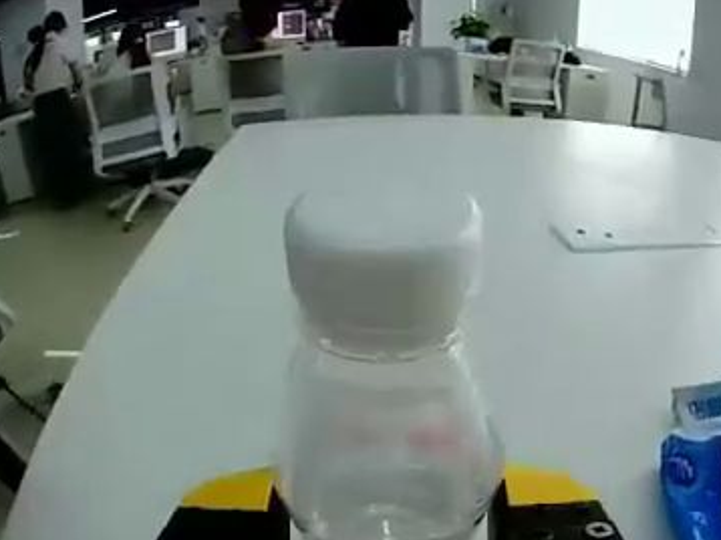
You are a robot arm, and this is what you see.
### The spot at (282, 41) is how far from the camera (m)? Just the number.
2.052

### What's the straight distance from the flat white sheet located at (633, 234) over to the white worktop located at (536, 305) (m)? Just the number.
0.206

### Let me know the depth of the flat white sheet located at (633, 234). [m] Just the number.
0.411

